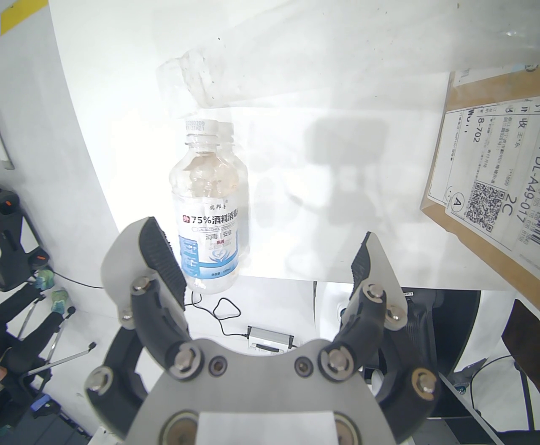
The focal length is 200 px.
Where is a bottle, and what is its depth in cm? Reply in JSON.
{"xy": [203, 181], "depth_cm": 18.1}
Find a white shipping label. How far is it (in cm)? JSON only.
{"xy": [482, 180], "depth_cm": 11.7}
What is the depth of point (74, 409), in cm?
292.3
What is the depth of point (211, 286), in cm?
22.1
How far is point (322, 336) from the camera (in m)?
0.721
